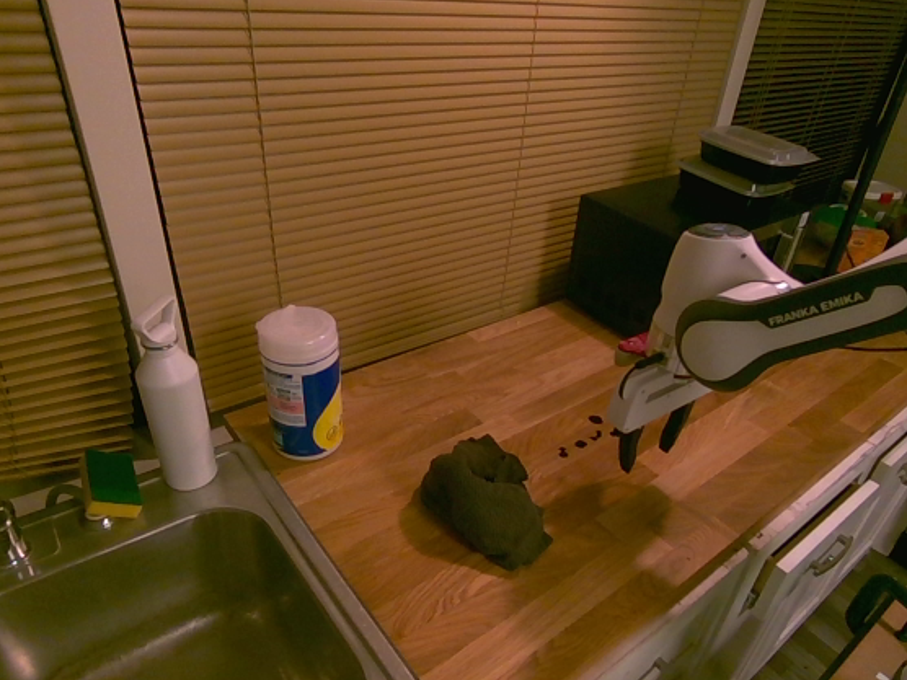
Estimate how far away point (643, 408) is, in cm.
81.1
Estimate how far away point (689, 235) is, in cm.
74.1
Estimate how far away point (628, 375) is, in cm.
78.0
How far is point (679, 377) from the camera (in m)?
0.817
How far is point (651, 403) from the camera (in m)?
0.817
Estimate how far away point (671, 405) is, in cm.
85.2
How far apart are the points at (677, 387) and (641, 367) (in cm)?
8.9
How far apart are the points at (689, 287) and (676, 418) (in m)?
0.245
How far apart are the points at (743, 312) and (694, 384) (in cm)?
24.8
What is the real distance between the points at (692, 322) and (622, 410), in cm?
17.7
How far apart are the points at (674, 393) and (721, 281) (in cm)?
17.4
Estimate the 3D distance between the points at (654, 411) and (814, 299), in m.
0.289
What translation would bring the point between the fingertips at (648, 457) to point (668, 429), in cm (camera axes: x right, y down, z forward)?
3.0, -3.9, 0.8
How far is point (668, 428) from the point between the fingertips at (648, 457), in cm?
5.2
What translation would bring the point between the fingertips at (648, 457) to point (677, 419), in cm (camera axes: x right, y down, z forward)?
3.8, -5.5, -1.2
